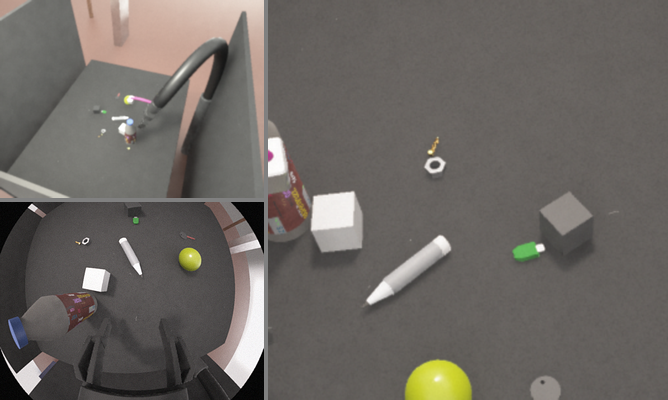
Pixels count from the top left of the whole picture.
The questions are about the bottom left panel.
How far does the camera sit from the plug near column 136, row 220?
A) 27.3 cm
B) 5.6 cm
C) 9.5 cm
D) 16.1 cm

D) 16.1 cm

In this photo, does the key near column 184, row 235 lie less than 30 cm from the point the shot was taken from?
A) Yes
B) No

A) Yes

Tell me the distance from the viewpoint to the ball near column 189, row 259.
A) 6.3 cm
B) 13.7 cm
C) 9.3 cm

B) 13.7 cm

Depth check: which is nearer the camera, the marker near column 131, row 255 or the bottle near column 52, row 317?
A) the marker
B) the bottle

B) the bottle

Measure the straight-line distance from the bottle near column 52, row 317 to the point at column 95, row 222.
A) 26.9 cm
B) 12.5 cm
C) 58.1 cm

A) 26.9 cm

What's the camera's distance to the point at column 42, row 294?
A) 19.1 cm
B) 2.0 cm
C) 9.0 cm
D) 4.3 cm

A) 19.1 cm

